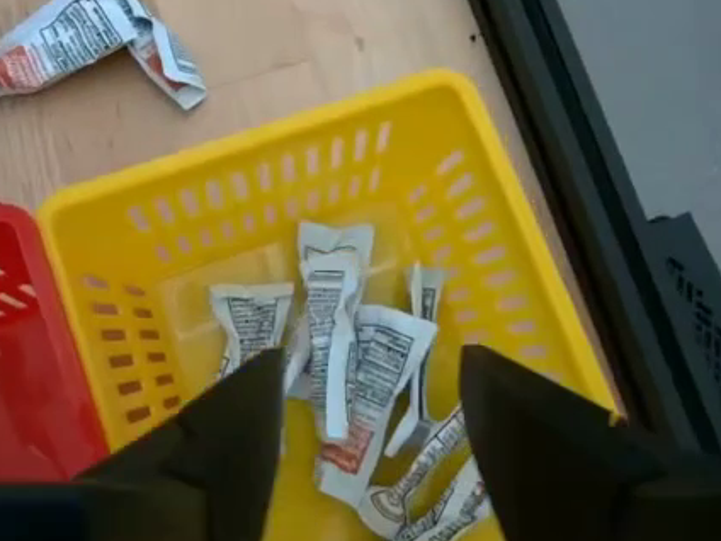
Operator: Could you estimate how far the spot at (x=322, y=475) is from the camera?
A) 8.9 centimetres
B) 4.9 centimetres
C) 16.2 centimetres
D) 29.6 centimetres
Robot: C
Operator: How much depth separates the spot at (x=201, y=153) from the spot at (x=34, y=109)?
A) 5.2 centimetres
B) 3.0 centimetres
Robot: A
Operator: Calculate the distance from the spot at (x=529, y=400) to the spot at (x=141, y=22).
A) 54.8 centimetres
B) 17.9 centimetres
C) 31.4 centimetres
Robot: B
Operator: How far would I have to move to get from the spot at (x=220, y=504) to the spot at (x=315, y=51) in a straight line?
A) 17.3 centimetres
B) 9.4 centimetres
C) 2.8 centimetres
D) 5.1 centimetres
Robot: A
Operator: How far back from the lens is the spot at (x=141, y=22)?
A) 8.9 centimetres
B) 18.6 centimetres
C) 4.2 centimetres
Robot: B
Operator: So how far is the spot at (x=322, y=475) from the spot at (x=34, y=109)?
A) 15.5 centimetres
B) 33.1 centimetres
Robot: A
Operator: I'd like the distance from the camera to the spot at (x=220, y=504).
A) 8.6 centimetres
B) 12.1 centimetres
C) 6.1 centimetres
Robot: C
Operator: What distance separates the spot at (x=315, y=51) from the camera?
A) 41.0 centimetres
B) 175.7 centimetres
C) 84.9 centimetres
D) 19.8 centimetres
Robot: D
